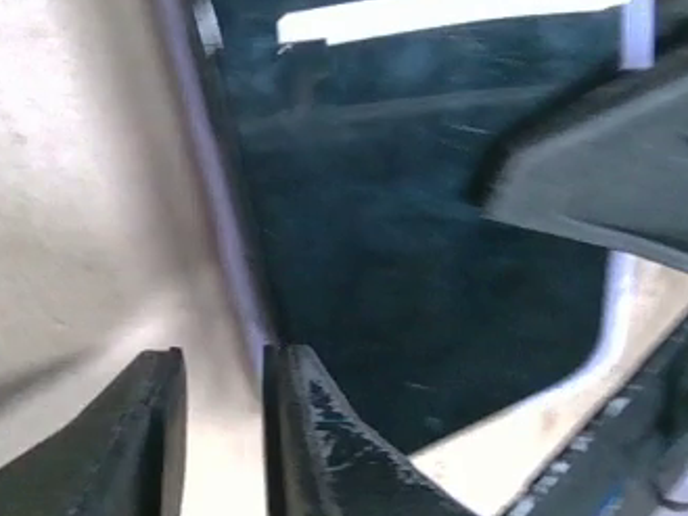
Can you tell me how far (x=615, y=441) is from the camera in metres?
0.397

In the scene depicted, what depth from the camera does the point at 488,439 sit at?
302 mm

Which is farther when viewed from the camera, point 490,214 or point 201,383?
point 201,383

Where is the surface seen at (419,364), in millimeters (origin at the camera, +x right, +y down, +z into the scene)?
(14, 20, 175)

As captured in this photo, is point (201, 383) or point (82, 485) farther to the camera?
point (201, 383)

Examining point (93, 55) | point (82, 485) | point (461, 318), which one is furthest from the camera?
point (461, 318)

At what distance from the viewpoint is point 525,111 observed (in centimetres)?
15.3

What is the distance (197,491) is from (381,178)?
8.3 cm

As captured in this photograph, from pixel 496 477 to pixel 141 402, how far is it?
0.713ft

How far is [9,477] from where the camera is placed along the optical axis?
3.53 inches

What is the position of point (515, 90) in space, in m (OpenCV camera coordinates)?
(0.028, -0.028, 0.150)

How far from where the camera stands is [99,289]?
0.147 metres

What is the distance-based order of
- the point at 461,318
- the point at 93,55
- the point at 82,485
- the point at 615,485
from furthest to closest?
1. the point at 615,485
2. the point at 461,318
3. the point at 93,55
4. the point at 82,485

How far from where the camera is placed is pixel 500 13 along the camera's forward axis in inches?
5.57

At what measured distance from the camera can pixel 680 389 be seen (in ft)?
1.403

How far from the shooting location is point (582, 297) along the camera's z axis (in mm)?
180

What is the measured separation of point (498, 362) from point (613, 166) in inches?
1.82

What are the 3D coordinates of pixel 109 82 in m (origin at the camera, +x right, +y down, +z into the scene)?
(-0.036, -0.027, 0.133)

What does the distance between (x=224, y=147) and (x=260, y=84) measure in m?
0.013

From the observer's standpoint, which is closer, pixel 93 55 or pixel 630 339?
pixel 93 55

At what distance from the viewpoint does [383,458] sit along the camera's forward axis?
3.81 inches

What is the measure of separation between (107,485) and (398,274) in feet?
0.244
